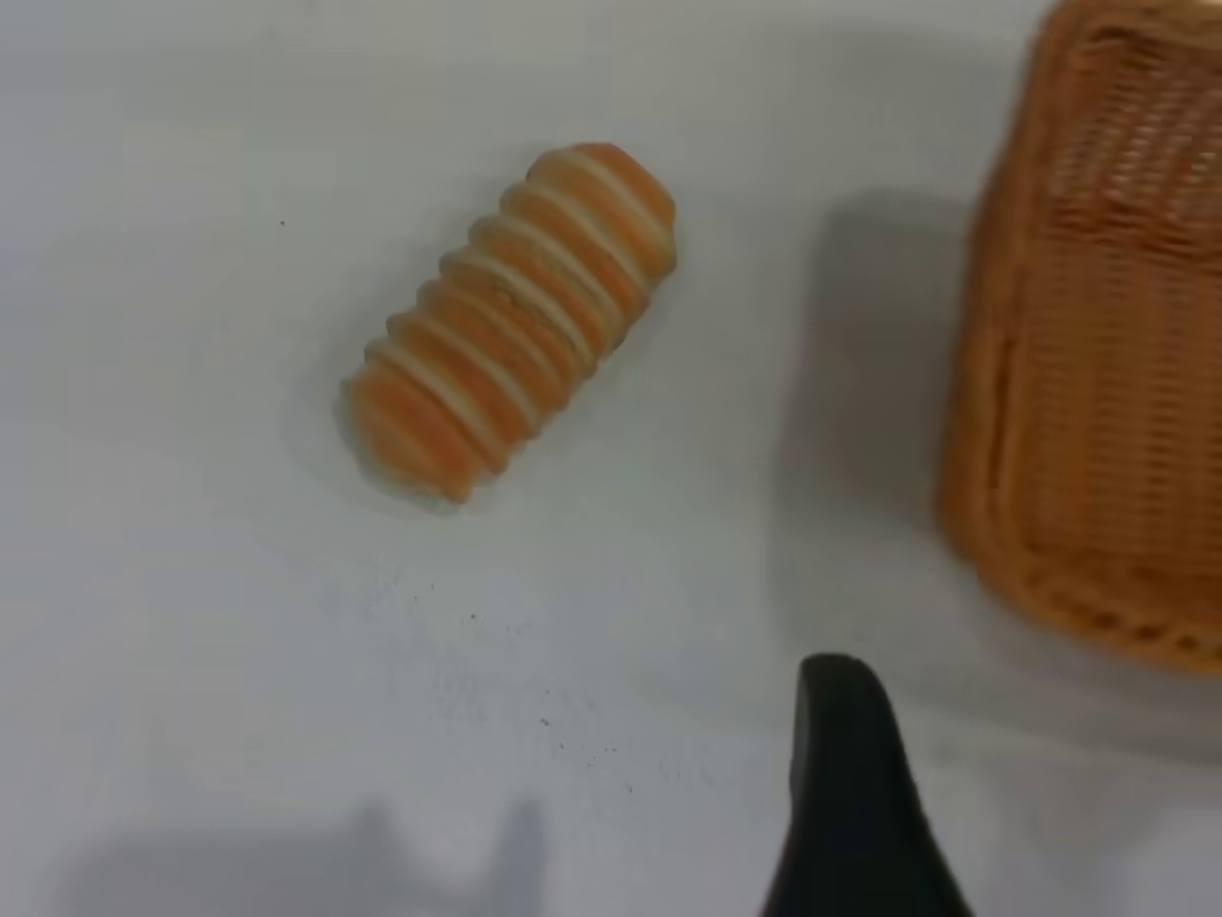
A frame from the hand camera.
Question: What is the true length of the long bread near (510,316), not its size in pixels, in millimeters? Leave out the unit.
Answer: 115

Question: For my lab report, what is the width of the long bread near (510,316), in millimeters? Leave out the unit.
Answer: 52

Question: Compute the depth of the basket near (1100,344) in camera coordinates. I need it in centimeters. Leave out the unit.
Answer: 40.9

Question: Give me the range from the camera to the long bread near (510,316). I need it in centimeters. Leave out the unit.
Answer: 31.4

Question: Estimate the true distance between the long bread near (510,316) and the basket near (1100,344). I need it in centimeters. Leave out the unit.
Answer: 21.7

